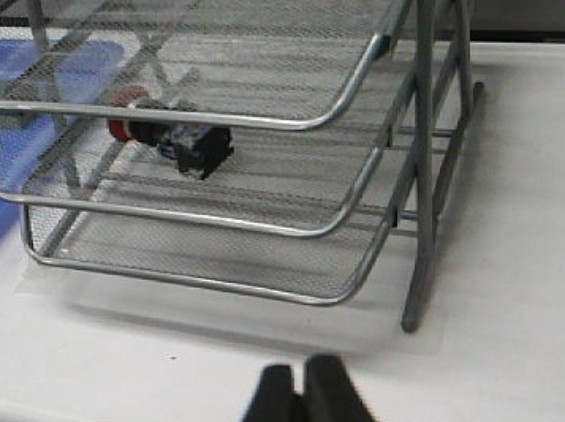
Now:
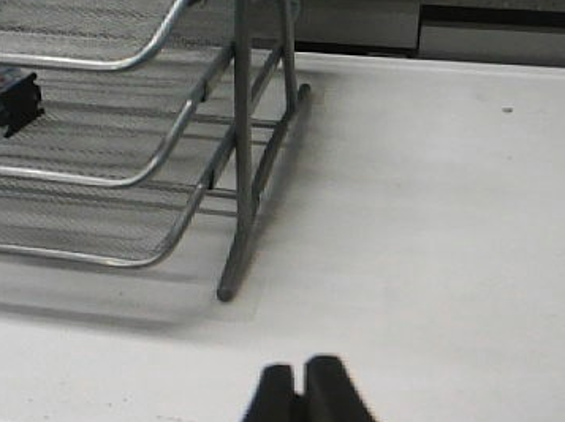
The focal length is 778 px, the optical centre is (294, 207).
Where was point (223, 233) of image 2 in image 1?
[405, 255]
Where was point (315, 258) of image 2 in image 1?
[499, 284]
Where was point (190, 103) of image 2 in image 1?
[376, 151]
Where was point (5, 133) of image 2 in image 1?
[201, 175]
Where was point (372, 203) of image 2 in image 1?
[557, 220]
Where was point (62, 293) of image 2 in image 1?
[254, 318]
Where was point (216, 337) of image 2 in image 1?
[403, 370]
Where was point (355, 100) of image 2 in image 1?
[533, 98]
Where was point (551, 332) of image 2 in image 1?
out of view
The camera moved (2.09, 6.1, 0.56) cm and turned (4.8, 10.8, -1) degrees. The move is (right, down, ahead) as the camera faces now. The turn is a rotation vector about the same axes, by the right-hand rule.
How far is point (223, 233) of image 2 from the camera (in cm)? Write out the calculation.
Same point in image 1: (405, 255)
Lens distortion: small
With the camera's turn undone = (405, 255) rotated by (-4.8, -10.8, 1) degrees = (256, 321)
Shift in y = 321 - 233 = 88 px
Pixels from centre = 321 - 207 = 114 px
Depth = (focal length × move down - pixels from centre × move ahead) / shift = (778 × 6.1 - 114 × 0.56) / 88 = (4745.8 - 63.84) / 88 = 4681.96 / 88 = 53.2 cm
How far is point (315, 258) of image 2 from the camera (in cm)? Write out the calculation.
Same point in image 1: (499, 284)
Lens distortion: small
With the camera's turn undone = (499, 284) rotated by (-4.8, -10.8, 1) degrees = (347, 350)
Shift in y = 350 - 258 = 92 px
Pixels from centre = 350 - 207 = 143 px
Depth = (focal length × move down - pixels from centre × move ahead) / shift = (778 × 6.1 - 143 × 0.56) / 92 = (4745.8 - 80.08) / 92 = 4665.72 / 92 = 50.7 cm
